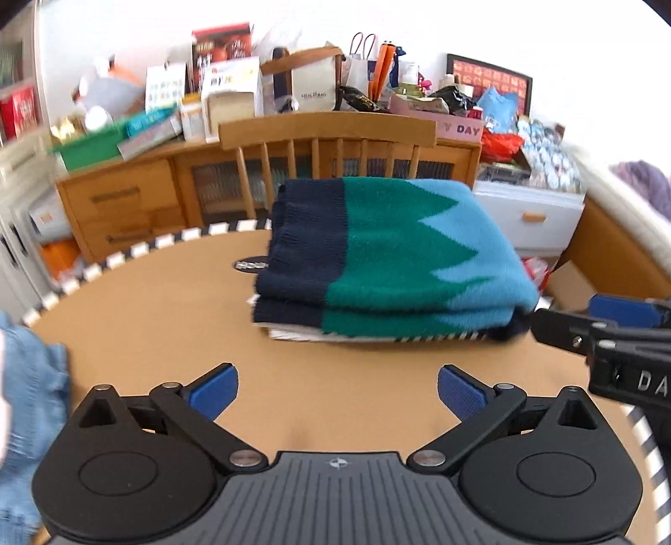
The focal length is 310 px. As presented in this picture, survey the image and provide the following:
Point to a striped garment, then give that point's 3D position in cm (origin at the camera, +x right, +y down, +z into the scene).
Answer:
(378, 331), at (3.4, 3.7, 27.3)

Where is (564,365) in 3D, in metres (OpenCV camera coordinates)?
(0.238, 0.080, 0.260)

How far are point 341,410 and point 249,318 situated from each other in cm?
12.8

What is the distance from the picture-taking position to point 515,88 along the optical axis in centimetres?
87.2

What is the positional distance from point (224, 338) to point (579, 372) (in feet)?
1.20

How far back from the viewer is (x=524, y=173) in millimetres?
805

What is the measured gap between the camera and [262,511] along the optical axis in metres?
0.04

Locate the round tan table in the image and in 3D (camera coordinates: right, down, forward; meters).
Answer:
(176,319), at (-0.165, 0.030, 0.288)

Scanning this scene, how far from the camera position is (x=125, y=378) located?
229mm

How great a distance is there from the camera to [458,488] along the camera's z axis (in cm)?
5.1

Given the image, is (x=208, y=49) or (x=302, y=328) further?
(x=208, y=49)

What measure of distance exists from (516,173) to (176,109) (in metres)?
1.00

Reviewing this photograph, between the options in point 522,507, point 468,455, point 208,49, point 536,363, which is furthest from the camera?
point 208,49

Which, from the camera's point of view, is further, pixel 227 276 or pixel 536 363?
pixel 227 276

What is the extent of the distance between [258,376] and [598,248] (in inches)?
46.45

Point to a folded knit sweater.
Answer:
(390, 252)

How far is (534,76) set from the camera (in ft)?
2.84

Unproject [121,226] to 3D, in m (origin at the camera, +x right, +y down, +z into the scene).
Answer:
(-0.687, -0.202, 0.799)

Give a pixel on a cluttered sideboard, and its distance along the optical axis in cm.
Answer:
(126, 197), 74.7 cm

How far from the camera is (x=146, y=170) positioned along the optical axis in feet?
2.33

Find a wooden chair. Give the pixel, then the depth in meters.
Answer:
(327, 143), 0.717 meters

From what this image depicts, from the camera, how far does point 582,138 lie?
1.01 metres
